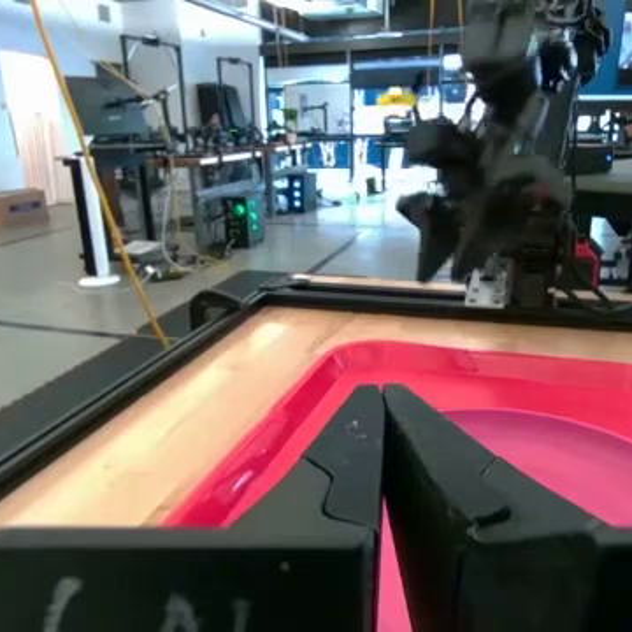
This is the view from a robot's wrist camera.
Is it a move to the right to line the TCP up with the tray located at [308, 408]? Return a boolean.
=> False
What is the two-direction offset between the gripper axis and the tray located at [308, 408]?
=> 31 millimetres to the left / 191 millimetres down.
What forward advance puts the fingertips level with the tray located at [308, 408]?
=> 355 millimetres.
